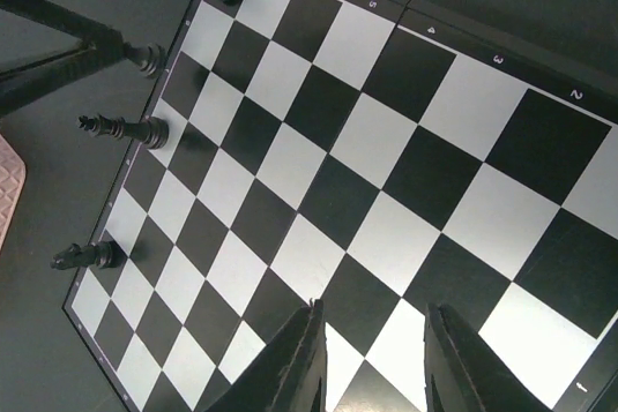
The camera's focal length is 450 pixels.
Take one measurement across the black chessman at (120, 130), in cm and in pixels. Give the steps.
Actual span ~ 4.3 cm
Edge pixels: (83, 129), (167, 133)
Span in pixels = sqrt((167 - 83)**2 + (133 - 129)**2) = 84 px
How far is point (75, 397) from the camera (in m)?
0.317
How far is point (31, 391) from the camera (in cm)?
34.8
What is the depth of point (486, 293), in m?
0.165
